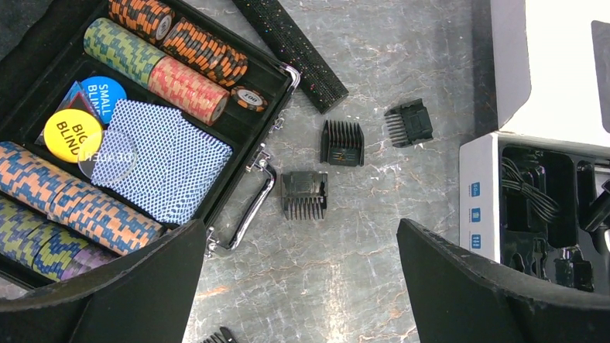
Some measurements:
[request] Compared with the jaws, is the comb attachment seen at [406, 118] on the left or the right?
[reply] Right for the comb attachment seen at [406, 118].
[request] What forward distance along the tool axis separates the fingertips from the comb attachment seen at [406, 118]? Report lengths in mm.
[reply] Looks like 236 millimetres.
